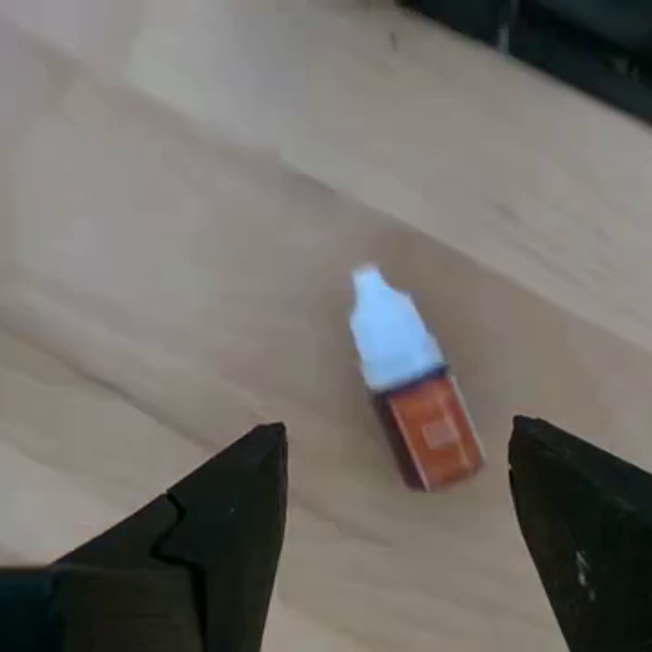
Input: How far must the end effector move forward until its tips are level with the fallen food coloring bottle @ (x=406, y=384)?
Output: 0.016 m
